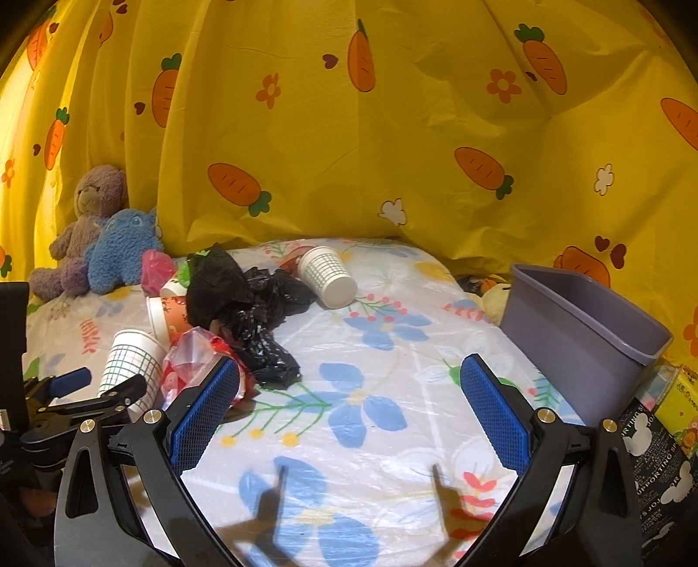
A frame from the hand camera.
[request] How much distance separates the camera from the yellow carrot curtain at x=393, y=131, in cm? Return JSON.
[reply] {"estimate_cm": 45.9}
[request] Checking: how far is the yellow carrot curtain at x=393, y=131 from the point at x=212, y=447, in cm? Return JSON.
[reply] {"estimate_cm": 55.6}
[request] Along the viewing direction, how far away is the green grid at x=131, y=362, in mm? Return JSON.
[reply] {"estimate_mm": 172}
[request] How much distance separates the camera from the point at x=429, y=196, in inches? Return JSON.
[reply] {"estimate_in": 21.3}
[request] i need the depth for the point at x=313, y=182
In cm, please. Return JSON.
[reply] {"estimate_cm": 49.1}
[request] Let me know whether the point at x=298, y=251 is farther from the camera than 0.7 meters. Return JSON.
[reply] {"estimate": false}
